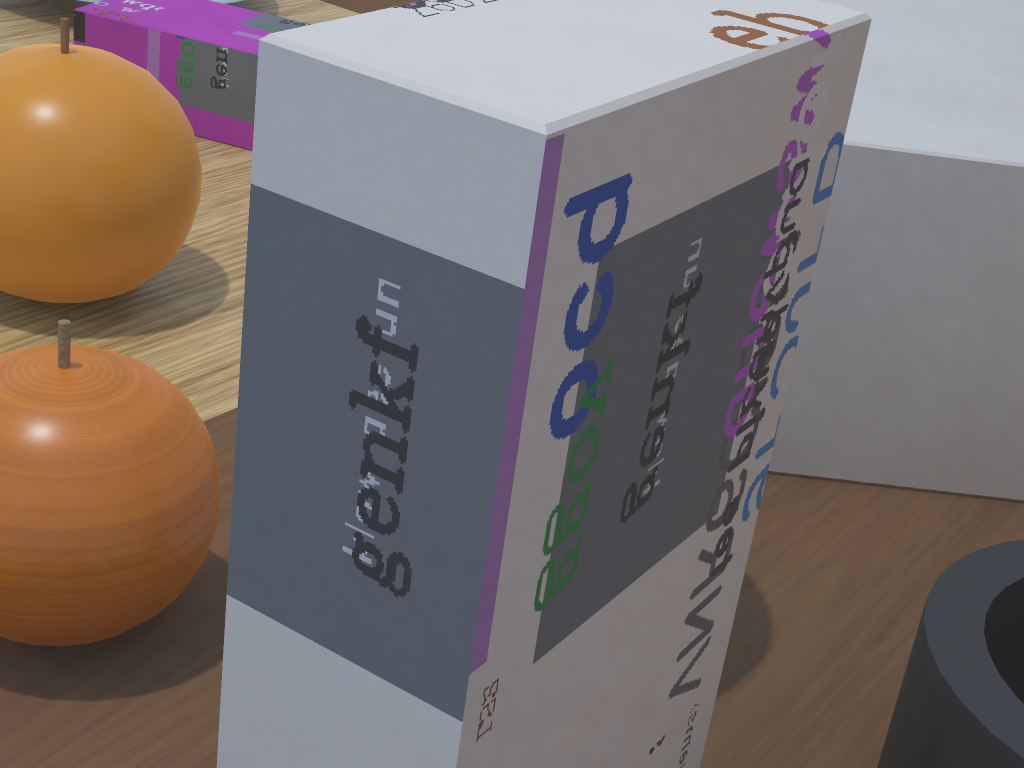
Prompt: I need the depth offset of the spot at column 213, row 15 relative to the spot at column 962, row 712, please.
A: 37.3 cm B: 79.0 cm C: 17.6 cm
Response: A: 37.3 cm

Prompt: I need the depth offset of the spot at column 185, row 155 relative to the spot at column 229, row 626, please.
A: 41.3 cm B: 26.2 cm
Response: B: 26.2 cm

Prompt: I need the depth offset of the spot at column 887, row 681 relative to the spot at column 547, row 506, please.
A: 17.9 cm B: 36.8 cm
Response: A: 17.9 cm

